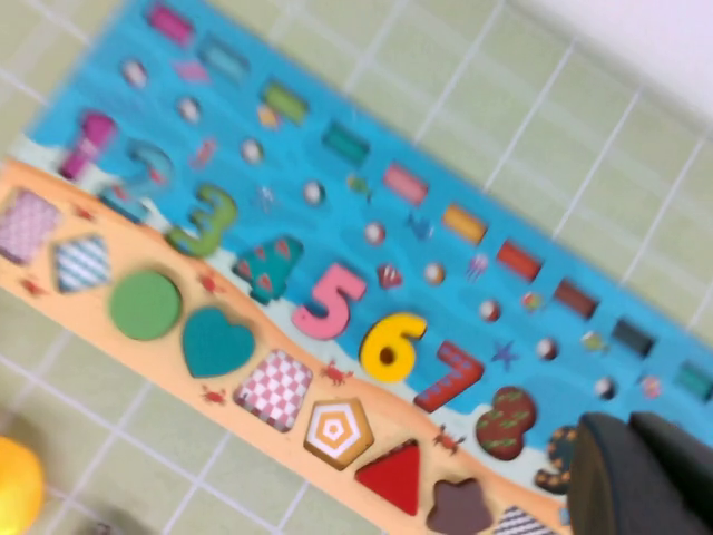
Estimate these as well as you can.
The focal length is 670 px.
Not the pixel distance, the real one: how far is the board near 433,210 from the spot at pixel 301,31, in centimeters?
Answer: It comes to 13.0 cm.
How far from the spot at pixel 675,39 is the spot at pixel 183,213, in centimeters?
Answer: I'd say 30.1 cm.
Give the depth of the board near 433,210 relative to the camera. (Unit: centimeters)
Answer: It's 38.8 cm away.
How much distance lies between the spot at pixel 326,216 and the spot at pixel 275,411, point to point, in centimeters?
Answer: Best guess: 11.0 cm.
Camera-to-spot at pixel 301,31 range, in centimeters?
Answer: Estimated at 39.4 cm.
